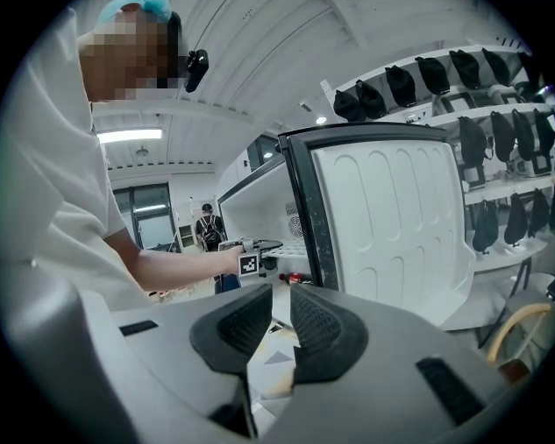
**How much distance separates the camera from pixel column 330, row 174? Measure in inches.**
6.5 inches.

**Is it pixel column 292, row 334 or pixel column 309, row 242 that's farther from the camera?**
Pixel column 292, row 334.

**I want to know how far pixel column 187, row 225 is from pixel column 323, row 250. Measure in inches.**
113.7 inches.

